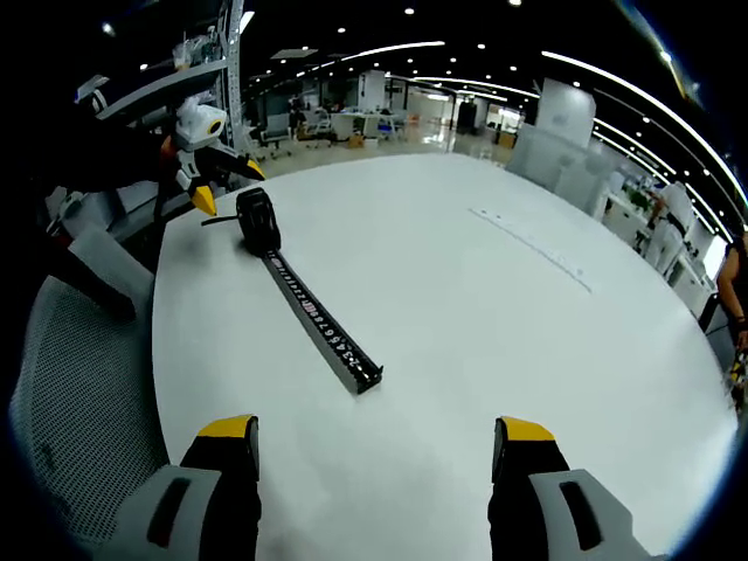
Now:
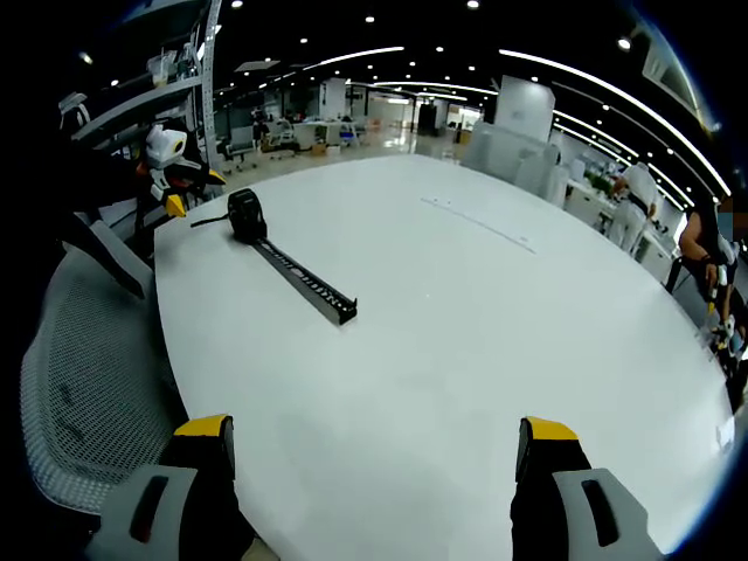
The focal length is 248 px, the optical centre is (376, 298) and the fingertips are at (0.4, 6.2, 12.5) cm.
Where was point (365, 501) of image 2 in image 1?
out of view
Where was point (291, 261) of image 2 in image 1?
[304, 285]
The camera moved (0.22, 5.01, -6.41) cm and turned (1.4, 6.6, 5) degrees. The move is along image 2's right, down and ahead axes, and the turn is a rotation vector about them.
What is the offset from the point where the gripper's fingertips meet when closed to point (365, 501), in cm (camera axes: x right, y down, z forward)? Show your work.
In image 1: out of view, so can't triangulate
Depth ≈ 13.8 cm
Right of the camera ≈ -0.8 cm
Down from the camera ≈ 15.1 cm
From the fingertips = (right, down, depth) - fingertips = (-0.8, 15.1, 13.8) - (0.4, 6.2, 12.5) = (-1.2, 8.9, 1.3) cm
Between the fingers? no
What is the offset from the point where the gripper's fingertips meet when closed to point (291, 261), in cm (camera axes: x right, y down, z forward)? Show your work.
In image 1: (304, 285)
Lens distortion: small
With the camera's turn undone = (304, 285) rotated by (-1.4, -6.6, -5) degrees = (271, 299)
Parallax in y = 299 - 261 = 38 px
Pixels from centre = 299 - 298 = 1 px
Depth = (focal length · move down - pixels from centre · move ahead) / parallax = (248 · 5.01 - 1 · (-6.41)) / 38 = (1242.48 - (-6.41)) / 38 = 1248.89 / 38 = 32.9 cm
Right of the camera ≈ -11.8 cm
Down from the camera ≈ -5.1 cm
From the fingertips = (right, down, depth) - fingertips = (-11.8, -5.1, 32.9) - (0.4, 6.2, 12.5) = (-12.2, -11.3, 20.4) cm
Between the fingers? no
